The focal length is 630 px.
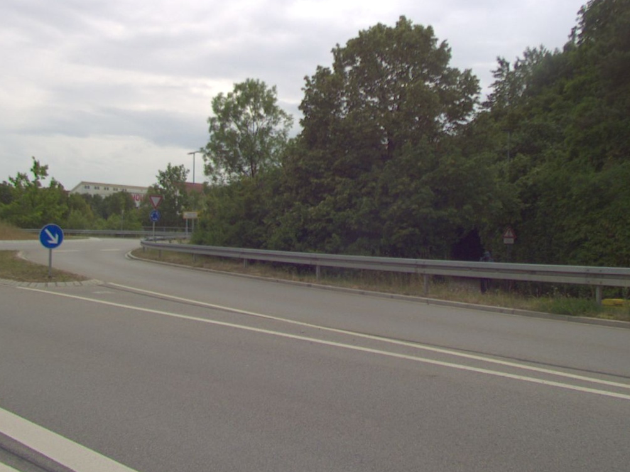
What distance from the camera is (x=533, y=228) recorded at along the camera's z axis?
23.5m

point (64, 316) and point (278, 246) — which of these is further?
point (278, 246)

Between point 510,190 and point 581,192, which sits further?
point 510,190

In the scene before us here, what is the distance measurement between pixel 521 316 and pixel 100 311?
712 cm

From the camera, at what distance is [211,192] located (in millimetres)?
32454

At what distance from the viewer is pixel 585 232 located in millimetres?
18842

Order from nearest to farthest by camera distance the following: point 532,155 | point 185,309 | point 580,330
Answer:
point 580,330 → point 185,309 → point 532,155

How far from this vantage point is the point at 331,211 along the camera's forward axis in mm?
19481

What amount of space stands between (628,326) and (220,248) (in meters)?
15.0

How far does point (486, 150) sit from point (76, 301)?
15.9 m

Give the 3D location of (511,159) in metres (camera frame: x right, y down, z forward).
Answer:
(8.10, -3.11, 26.24)

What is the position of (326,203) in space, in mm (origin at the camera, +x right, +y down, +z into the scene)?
(357, -979, 19146)

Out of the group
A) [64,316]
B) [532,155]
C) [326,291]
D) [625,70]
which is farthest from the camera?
[532,155]

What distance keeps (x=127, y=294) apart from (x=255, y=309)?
11.4ft

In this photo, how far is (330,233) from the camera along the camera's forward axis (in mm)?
18945

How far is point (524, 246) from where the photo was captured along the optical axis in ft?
84.5

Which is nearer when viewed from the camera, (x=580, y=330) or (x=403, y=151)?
(x=580, y=330)

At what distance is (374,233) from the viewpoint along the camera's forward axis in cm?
1993

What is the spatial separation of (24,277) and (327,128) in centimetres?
1041

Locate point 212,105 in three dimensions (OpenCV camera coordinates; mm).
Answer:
(-5168, -6437, 31283)

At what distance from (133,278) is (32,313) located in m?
6.97

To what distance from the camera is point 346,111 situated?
821 inches

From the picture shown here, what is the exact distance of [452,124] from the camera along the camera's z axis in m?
22.4
